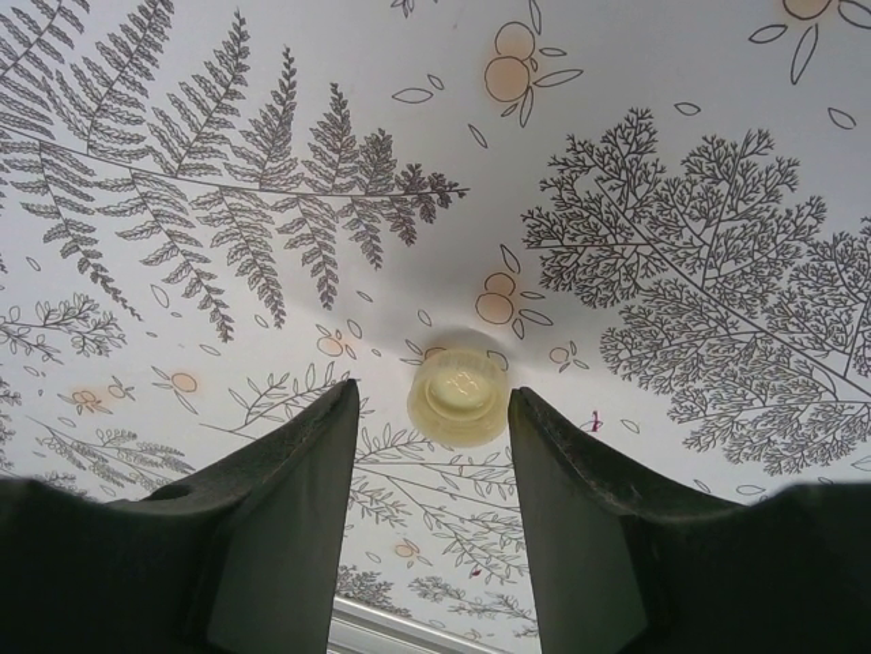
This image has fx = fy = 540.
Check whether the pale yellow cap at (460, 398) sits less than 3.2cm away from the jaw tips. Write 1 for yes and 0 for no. 1
